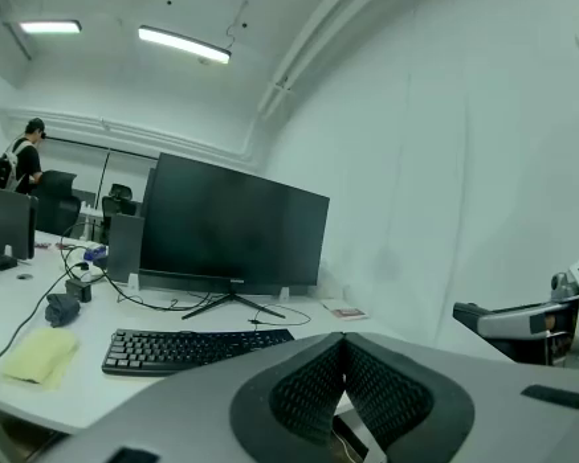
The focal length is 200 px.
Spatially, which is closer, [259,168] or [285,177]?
[285,177]

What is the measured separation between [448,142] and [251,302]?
95.1 cm

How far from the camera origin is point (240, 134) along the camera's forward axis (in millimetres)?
3222

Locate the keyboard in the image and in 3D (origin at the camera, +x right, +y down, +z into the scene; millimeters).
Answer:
(187, 349), at (-233, 251, 395)

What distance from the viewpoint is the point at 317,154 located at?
5.529ft

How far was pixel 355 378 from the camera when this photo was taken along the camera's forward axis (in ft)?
0.27

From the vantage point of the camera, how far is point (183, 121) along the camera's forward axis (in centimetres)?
288.8

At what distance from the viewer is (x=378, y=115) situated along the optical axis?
99.8 cm

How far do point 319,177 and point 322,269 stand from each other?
0.81 m

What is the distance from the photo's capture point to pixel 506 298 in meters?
0.31

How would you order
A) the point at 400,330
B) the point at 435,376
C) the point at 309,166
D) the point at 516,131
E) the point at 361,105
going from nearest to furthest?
the point at 435,376
the point at 516,131
the point at 400,330
the point at 361,105
the point at 309,166

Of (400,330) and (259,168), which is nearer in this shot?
(400,330)

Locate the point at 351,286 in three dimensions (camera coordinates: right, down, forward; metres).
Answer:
(0.298, 0.273, 0.922)

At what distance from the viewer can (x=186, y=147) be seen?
290.5 centimetres

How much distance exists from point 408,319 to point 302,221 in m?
0.53

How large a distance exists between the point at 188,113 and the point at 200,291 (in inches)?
128.26

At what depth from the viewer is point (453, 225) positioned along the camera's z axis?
0.50 m

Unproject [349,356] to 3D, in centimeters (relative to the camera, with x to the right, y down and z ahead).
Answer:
(2.8, 6.6, 9.0)
